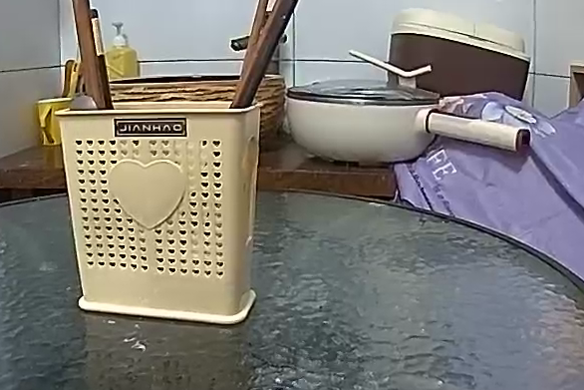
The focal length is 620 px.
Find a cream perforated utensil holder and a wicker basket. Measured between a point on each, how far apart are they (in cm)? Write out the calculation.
Cream perforated utensil holder: pixel (156, 177), depth ≈ 42.4 cm
Wicker basket: pixel (161, 86), depth ≈ 105.6 cm
Offset in the image plane ≈ 23.3 cm
Depth offset = 105.6 - 42.4 = 63.2 cm
Total distance = sqrt(offset in the image plane^2 + depth offset^2) = sqrt(23.3^2 + 63.2^2) = 67.4 cm
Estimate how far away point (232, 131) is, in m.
0.40
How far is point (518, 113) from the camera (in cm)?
91.6
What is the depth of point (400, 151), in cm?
99.2
